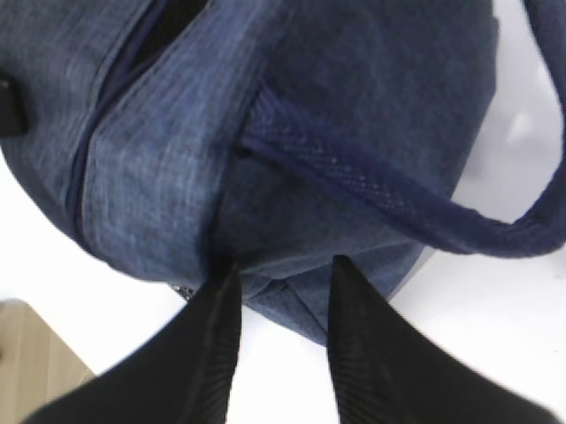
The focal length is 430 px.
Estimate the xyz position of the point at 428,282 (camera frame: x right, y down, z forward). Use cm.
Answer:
(8.1, 4.9, 24.5)

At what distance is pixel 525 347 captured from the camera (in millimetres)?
212

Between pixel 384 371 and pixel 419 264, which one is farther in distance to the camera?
pixel 419 264

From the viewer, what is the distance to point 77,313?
37.1 cm

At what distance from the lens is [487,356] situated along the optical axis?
8.59 inches

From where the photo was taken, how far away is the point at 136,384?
0.064 metres

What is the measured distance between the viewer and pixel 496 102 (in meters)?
0.266

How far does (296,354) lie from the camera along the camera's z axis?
10.51 inches

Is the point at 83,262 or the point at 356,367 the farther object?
the point at 83,262

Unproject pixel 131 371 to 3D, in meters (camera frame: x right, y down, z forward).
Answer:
(-0.024, 0.027, 0.068)

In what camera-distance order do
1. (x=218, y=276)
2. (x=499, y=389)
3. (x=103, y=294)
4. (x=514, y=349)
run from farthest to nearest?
(x=103, y=294) → (x=514, y=349) → (x=218, y=276) → (x=499, y=389)

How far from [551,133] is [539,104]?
0.068 feet

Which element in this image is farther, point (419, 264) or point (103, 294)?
point (103, 294)

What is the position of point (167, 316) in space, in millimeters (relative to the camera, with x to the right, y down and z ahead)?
(-87, 90, 325)

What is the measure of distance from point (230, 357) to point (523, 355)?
0.565 ft

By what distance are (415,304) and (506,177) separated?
0.288 feet

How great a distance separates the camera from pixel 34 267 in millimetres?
425

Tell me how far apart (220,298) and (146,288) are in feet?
0.907

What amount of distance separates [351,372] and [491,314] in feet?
0.552

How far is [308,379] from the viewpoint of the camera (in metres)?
0.258

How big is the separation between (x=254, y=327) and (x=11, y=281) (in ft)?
0.955

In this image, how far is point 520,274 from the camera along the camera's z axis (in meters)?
0.225

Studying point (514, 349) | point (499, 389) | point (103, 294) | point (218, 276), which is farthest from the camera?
point (103, 294)
